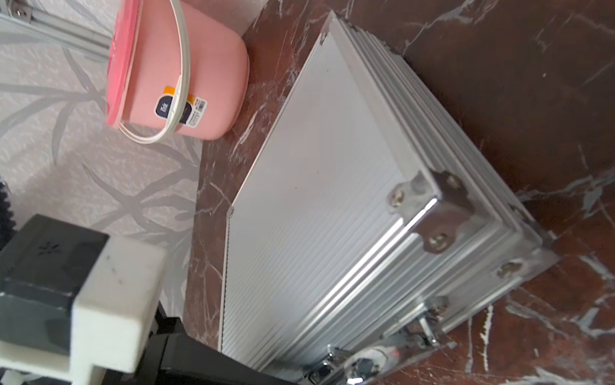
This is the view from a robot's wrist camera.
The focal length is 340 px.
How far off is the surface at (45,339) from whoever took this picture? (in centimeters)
Estimated at 8.8 centimeters.
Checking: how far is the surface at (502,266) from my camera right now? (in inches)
I'd say 5.7 inches.
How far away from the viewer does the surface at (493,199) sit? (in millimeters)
About 149 millimeters from the camera.
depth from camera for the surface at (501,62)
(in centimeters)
Approximately 22.6 centimeters.
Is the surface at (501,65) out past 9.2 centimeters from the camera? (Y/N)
Y
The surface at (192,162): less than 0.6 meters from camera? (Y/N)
N
